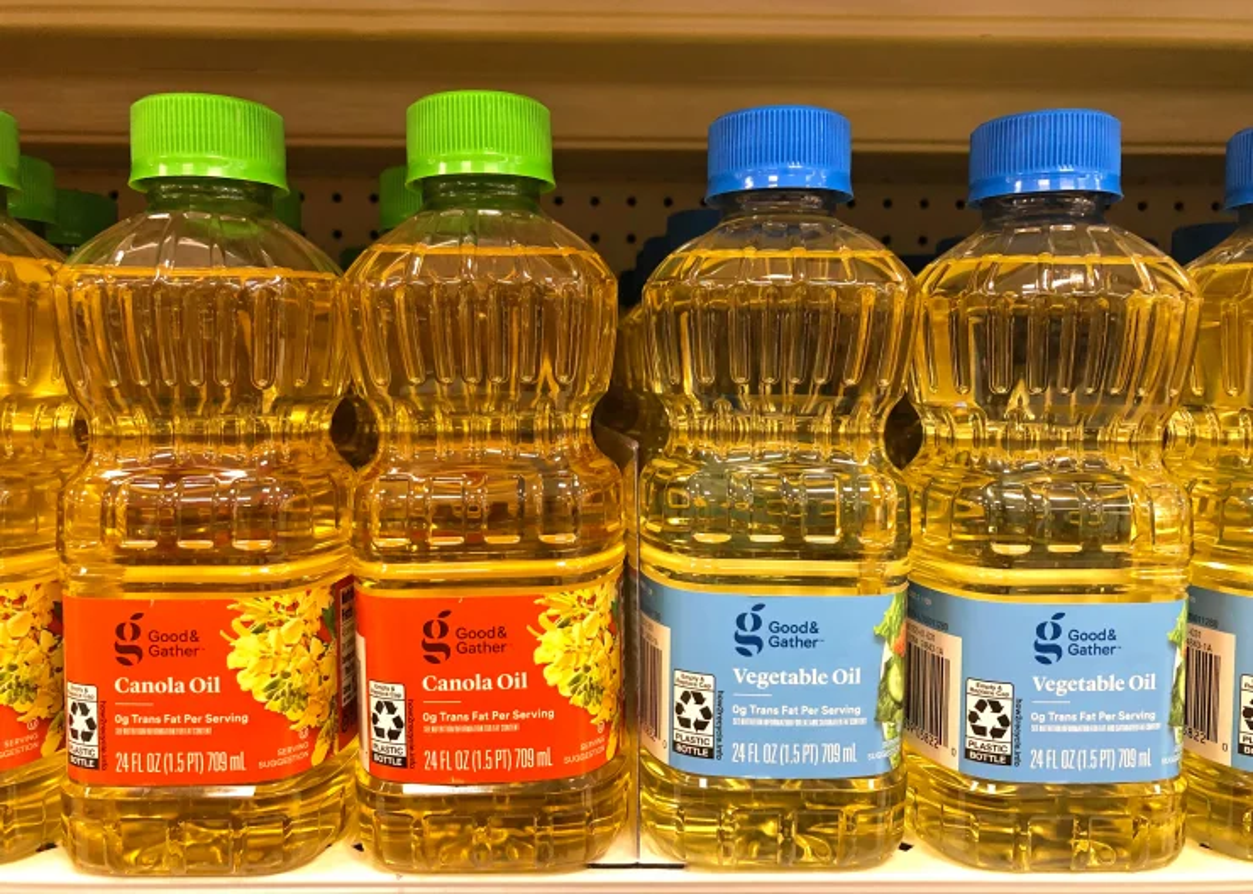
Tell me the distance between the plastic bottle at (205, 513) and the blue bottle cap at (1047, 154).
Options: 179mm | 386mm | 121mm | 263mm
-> 263mm
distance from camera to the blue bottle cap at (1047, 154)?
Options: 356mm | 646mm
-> 356mm
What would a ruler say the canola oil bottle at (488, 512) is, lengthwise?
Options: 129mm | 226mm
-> 226mm
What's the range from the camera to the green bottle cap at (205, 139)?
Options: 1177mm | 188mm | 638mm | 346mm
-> 346mm
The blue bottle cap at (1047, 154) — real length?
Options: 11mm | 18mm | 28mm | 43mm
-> 43mm
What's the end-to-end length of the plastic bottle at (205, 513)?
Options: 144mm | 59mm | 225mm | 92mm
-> 225mm
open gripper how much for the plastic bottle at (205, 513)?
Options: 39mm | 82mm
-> 82mm
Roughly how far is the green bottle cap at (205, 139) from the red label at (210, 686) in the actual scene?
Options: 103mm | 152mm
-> 152mm
